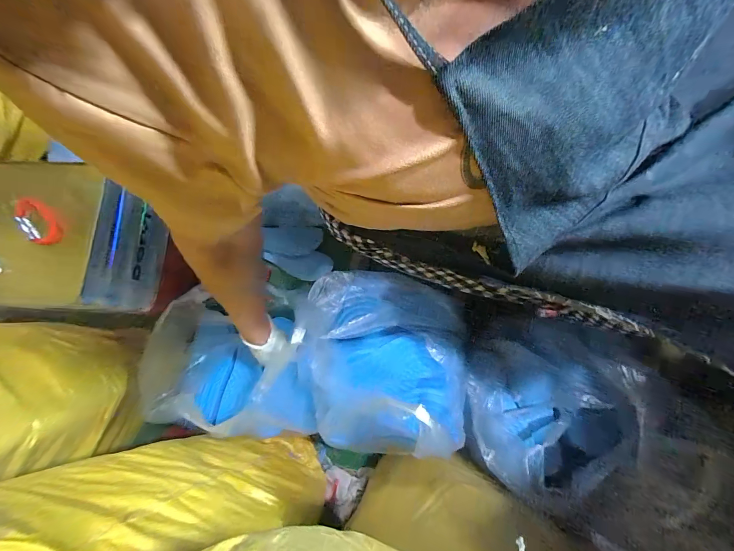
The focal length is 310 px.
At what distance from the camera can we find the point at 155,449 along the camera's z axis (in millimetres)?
539

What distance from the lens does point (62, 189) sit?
2.002 ft

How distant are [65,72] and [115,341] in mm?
678

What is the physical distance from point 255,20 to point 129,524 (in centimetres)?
50.9

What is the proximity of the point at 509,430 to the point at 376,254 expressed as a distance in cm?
40.6

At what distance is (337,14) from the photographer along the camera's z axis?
0.414 feet

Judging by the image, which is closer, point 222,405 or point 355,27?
point 355,27

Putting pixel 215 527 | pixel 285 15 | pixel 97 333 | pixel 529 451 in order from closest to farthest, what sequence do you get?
pixel 285 15
pixel 215 527
pixel 529 451
pixel 97 333

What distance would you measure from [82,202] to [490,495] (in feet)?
3.19

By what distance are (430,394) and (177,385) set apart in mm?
462

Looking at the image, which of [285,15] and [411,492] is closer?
[285,15]

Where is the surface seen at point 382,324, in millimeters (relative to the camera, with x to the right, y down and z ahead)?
(30, 93, 587)

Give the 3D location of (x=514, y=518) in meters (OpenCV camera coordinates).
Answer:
(0.229, 0.378, 0.483)

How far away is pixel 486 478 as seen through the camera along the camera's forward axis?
52.3 centimetres

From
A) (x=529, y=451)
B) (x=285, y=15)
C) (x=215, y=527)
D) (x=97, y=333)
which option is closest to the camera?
(x=285, y=15)

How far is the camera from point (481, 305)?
24.99 inches

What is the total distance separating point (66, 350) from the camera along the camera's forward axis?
565mm

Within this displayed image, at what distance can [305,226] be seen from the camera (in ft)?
2.13

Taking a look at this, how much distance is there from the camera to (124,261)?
0.53 meters

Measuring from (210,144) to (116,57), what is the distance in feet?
0.15

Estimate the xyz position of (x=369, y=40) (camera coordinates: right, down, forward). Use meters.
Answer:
(0.001, -0.101, 0.133)

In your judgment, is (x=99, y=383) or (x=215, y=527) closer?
(x=215, y=527)

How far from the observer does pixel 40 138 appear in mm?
764
